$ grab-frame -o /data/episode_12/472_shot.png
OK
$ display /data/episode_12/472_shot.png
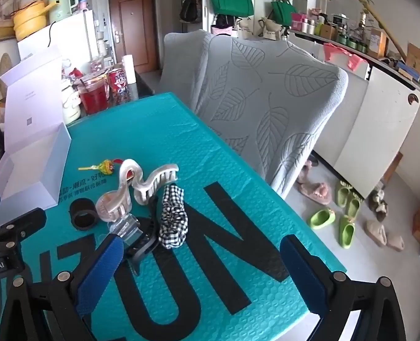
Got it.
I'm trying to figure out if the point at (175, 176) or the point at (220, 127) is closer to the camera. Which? The point at (175, 176).
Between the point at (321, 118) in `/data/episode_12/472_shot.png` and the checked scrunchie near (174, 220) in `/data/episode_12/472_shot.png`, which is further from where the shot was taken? The point at (321, 118) in `/data/episode_12/472_shot.png`.
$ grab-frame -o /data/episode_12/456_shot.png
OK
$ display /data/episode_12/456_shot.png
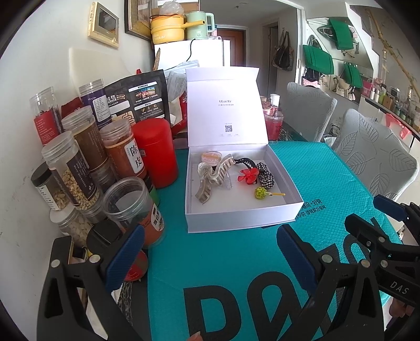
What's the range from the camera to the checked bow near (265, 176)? 14.5 in.
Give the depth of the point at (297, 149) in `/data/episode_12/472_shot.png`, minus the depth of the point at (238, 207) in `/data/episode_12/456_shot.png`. 2.0 in.
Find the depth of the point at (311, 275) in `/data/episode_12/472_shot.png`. 2.6 in.
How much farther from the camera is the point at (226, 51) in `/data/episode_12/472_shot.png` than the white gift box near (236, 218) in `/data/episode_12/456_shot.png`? 8.8 in.
